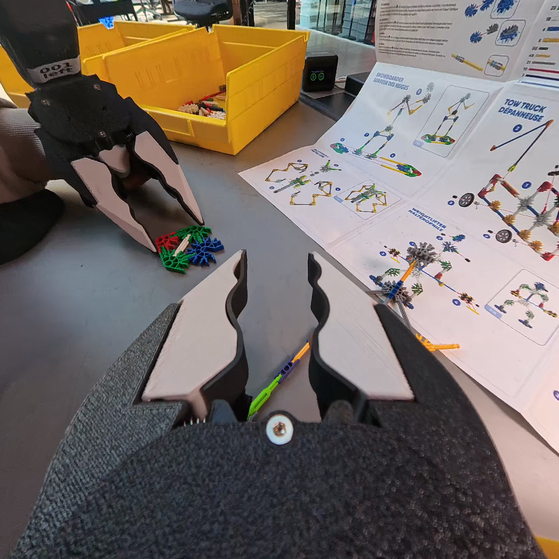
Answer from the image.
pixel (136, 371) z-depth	0.068 metres
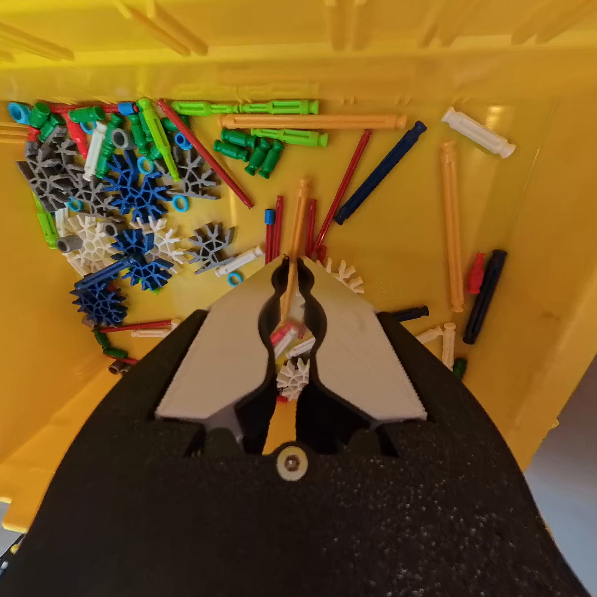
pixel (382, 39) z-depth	0.071 metres
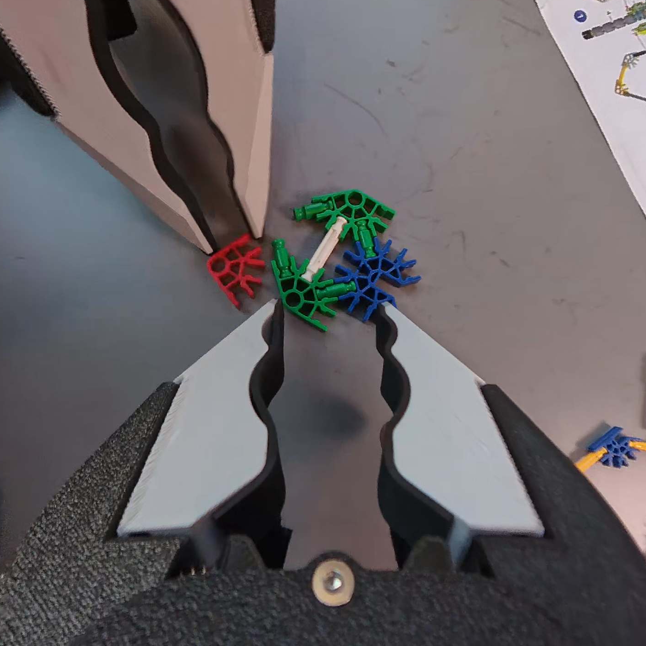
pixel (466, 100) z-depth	0.187 metres
